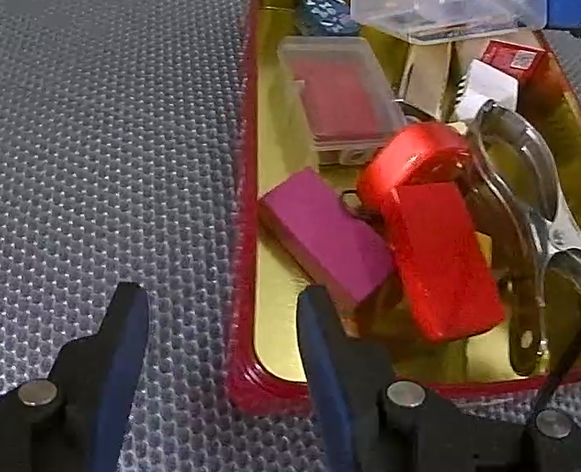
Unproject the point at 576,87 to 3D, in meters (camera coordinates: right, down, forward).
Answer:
(0.220, -0.100, 0.326)

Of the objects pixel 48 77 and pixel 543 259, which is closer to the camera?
pixel 543 259

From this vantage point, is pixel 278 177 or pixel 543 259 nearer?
pixel 543 259

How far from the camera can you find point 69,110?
0.238 meters

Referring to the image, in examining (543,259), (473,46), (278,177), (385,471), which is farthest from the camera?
(473,46)

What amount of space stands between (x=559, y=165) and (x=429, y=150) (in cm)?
10.8

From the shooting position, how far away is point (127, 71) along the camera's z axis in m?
0.258

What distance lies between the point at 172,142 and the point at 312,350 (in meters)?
0.163

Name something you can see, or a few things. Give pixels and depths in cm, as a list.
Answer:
- gray mat (32, 120): 23.1 cm

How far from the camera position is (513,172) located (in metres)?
0.236

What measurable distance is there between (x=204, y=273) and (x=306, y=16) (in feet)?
0.527

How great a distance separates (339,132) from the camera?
23.6 cm

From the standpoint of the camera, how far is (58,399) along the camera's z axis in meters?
0.074

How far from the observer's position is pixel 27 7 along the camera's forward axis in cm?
27.1

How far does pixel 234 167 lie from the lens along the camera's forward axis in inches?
9.37

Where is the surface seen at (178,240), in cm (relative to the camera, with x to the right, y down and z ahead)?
(-4.8, 0.3, 21.6)

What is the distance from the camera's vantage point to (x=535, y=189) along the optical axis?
0.734 feet

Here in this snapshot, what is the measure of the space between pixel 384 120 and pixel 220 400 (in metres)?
0.150
